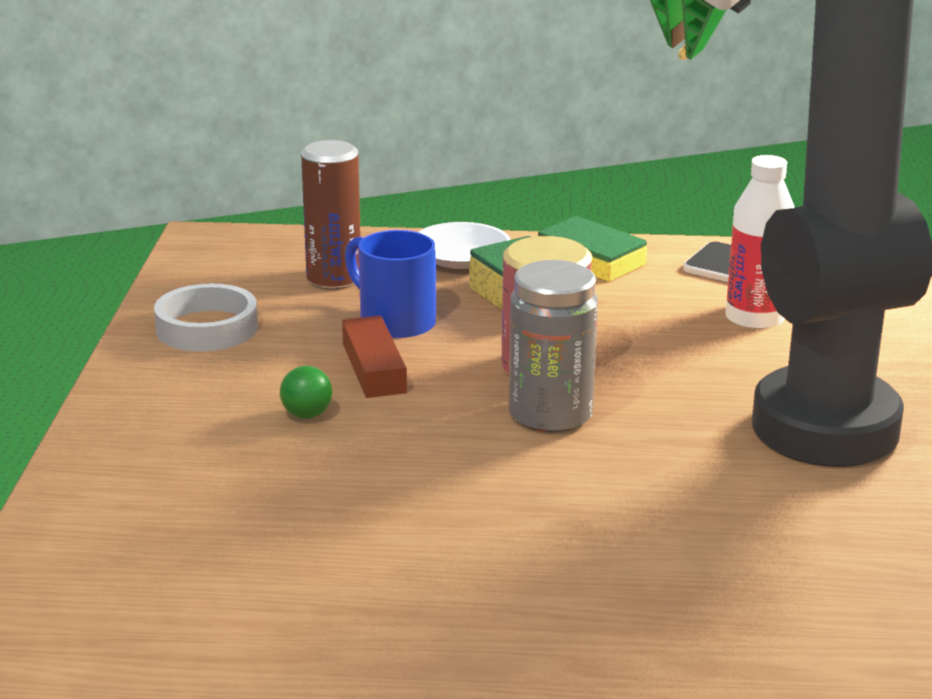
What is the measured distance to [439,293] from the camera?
1558mm

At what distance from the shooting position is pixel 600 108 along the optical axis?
4256 mm

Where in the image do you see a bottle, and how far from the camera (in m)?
(747, 244), 1.464 m

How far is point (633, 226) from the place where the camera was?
3966 mm

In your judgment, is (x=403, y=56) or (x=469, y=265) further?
(x=403, y=56)

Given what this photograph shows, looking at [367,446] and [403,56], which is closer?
[367,446]

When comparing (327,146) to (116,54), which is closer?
(327,146)

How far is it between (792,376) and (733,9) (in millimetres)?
308

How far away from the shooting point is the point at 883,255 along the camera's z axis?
1.22m

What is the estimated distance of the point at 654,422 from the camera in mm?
1337

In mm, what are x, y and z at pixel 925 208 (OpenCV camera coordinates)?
(1142, -351, 4083)

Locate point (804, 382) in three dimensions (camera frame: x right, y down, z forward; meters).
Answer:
(0.263, 0.026, 1.279)

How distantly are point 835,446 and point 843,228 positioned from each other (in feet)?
0.56

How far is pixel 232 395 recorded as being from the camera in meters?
1.37

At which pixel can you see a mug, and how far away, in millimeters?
[396,280], 1447 millimeters

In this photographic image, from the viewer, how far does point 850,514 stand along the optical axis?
3.987 ft

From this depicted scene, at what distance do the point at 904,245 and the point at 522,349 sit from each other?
0.30 metres

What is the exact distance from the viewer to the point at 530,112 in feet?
13.74

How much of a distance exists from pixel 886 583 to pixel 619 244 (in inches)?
21.70
